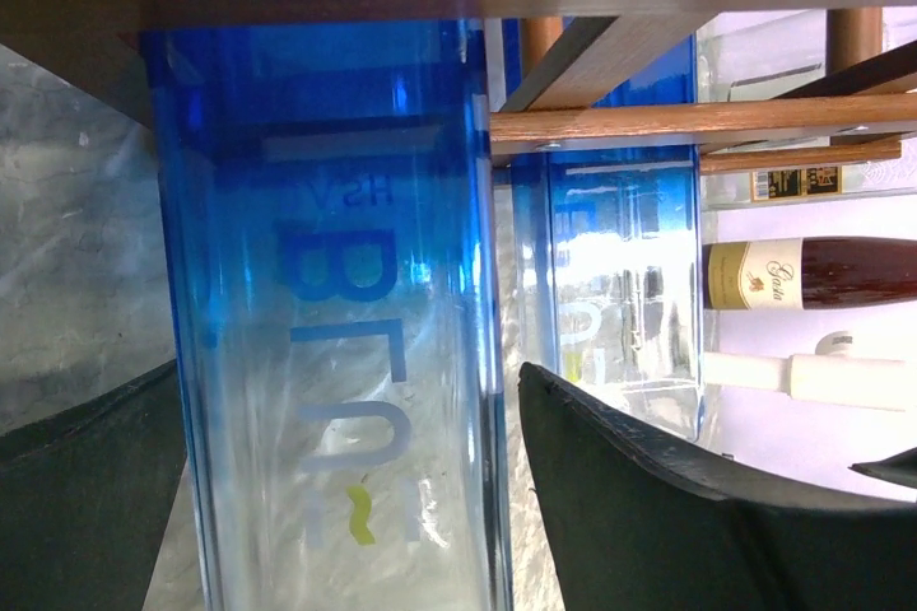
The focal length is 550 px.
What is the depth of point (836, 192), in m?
0.515
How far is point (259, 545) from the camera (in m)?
0.101
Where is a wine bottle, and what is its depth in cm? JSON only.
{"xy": [804, 273], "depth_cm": 53.4}
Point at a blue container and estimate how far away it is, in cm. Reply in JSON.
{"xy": [324, 117], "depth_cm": 9.4}
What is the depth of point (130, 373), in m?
0.158
